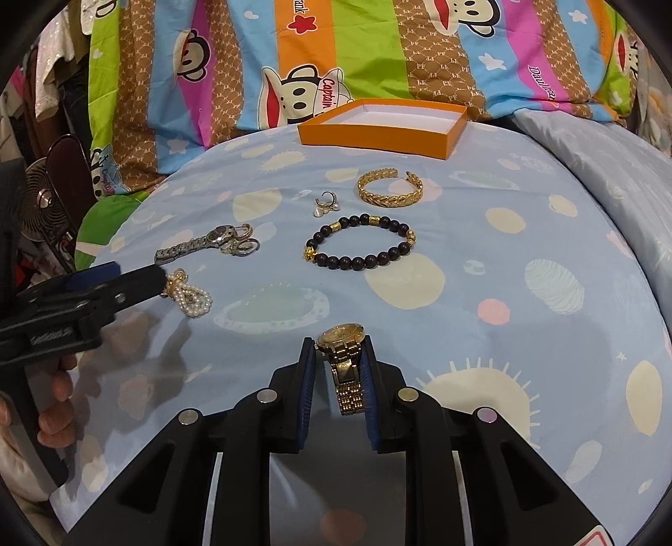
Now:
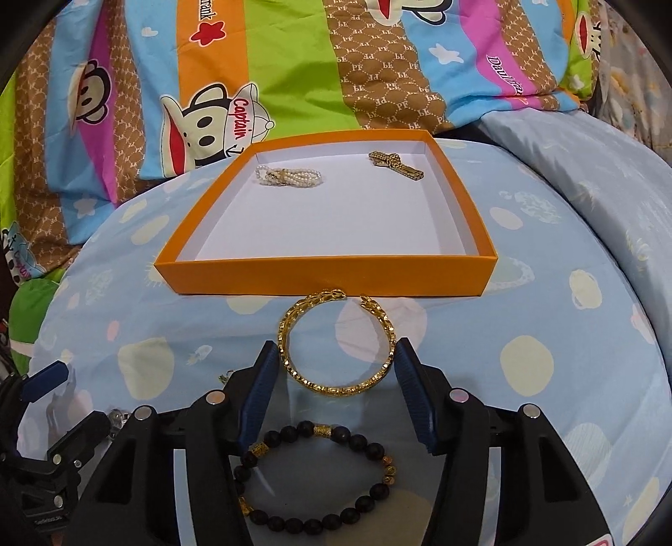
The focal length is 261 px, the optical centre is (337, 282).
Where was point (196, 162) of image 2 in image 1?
[289, 120]
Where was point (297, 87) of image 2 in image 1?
[374, 76]
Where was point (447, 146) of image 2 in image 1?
[481, 128]
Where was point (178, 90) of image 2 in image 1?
[277, 65]
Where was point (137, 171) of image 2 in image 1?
[234, 122]
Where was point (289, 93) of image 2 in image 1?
[367, 80]
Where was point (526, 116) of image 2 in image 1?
[552, 115]
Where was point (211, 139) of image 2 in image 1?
[303, 105]
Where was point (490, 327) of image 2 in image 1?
[481, 200]
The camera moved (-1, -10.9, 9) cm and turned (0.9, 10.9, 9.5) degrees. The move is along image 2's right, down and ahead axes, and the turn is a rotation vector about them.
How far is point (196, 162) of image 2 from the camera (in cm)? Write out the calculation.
In image 1: (289, 120)
Lens distortion: too large to triangulate
Estimated depth: about 36.0 cm
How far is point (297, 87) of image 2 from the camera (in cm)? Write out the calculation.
In image 1: (374, 76)
Lens distortion: too large to triangulate
Estimated depth: about 33.3 cm
